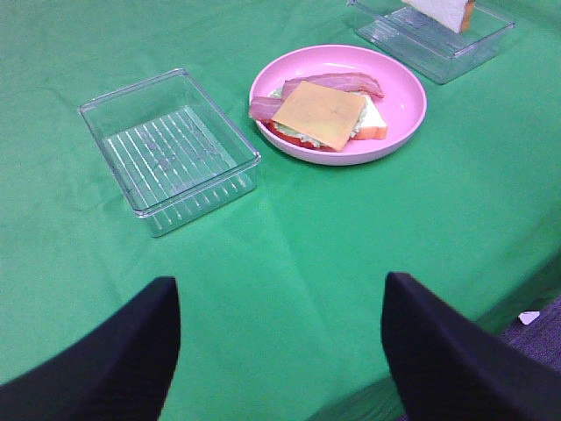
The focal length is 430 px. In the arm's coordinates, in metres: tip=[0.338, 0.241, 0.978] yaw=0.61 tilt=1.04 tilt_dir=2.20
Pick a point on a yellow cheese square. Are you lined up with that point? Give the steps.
Yellow cheese square: at (324, 113)
Where the gripper would land if it went straight down: below the image
Gap right in the image ≈ 0.050 m
Gap up in the image ≈ 0.330 m
Image right, in the arm's axes = (cos(yaw), sin(yaw)) = (cos(0.61), sin(0.61)) = (0.820, 0.573)
Image up, in the arm's axes = (-sin(yaw), cos(yaw)) = (-0.573, 0.820)
Move = gap right · image right + gap up · image up = 0.050 · (0.820, 0.573) + 0.330 · (-0.573, 0.820) = (-0.148, 0.299) m
Target = tip + move = (0.338, 0.241) + (-0.148, 0.299) = (0.190, 0.540) m
Distance to move = √((-0.148)² + 0.299²) = 0.334 m
Lined up (within 0.02 m)? 0.334 ≥ 0.02, so no
